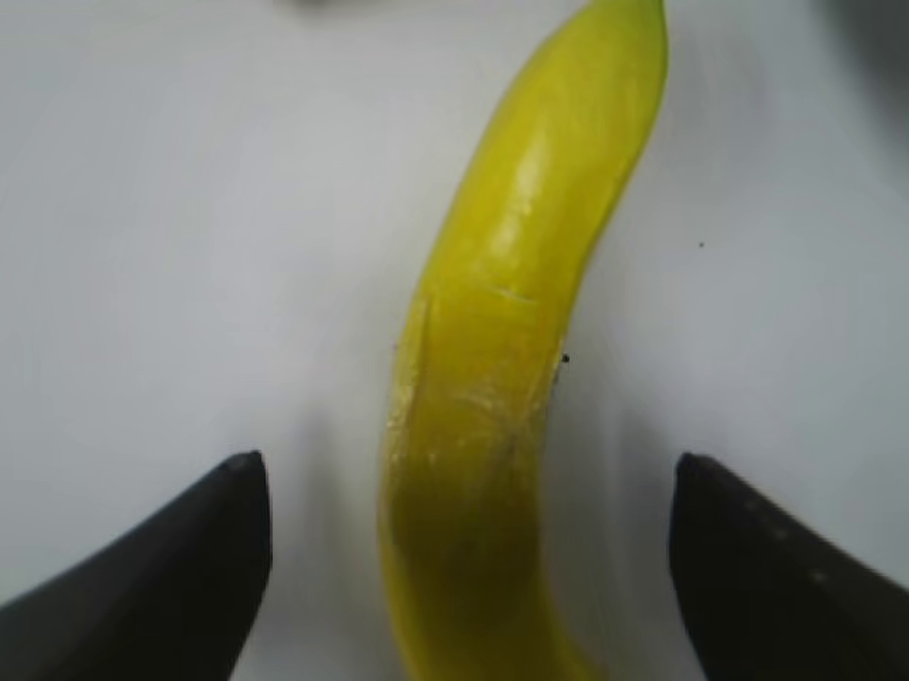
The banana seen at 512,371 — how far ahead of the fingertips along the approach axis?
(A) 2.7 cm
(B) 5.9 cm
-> A
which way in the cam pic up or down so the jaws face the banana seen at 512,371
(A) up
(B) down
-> A
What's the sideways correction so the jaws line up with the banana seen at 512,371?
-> right: 0.9 cm
